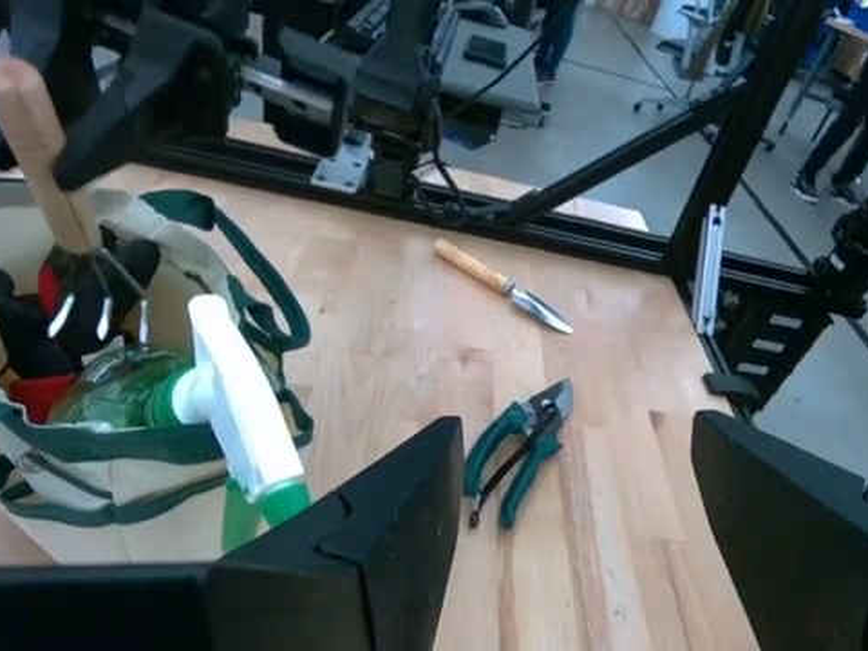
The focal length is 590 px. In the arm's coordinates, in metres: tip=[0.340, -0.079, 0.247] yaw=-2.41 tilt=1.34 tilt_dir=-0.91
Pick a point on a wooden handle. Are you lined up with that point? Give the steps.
Wooden handle: at (22, 111)
Spot straight below the gripper: below the picture
Offset right in the picture ~ -0.182 m
Offset up in the picture ~ 0.128 m
Picture right, in the arm's axes = (cos(yaw), sin(yaw)) = (cos(-2.41), sin(-2.41)) = (-0.744, -0.668)
Picture up, in the arm's axes = (-sin(yaw), cos(yaw)) = (0.668, -0.744)
Move = offset right * picture right + offset up * picture up = -0.182 * (-0.744, -0.668) + 0.128 * (0.668, -0.744) = (0.221, 0.026) m
New position = tip + move = (0.340, -0.079) + (0.221, 0.026) = (0.561, -0.053) m
Length of the move = sqrt(0.221**2 + 0.026**2) = 0.223 m
Lined up (within 0.02 m)? 0.223 >= 0.02, so no
